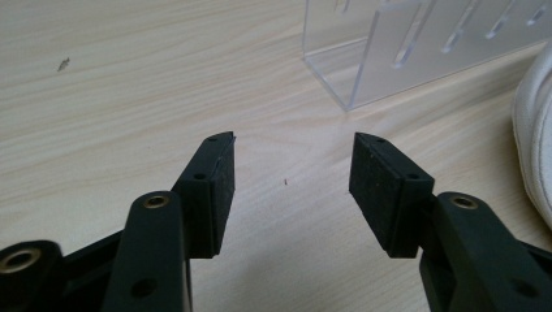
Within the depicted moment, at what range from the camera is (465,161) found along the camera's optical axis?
6.63 inches

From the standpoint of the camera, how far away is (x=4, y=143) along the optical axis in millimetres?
173

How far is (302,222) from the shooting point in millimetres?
146

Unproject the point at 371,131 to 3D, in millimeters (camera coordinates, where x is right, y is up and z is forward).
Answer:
(61, 16, 181)

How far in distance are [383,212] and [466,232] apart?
0.026 metres

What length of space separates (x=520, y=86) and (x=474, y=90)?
41 millimetres

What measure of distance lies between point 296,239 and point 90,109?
16.2cm

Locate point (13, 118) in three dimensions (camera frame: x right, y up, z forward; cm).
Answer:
(-17.4, 2.5, 18.6)

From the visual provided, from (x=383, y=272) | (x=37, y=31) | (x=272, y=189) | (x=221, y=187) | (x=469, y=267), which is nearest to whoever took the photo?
(x=469, y=267)

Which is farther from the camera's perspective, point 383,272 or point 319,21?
point 319,21

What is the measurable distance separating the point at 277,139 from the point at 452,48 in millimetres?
129

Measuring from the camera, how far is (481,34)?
0.604 ft

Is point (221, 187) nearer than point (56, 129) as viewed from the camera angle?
Yes

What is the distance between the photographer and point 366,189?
9.9 cm

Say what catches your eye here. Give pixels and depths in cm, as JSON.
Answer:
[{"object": "rack", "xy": [417, 50], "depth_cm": 16.8}]

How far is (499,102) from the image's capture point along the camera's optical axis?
0.648 feet

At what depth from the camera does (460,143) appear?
0.578 feet

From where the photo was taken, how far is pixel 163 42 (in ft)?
0.769
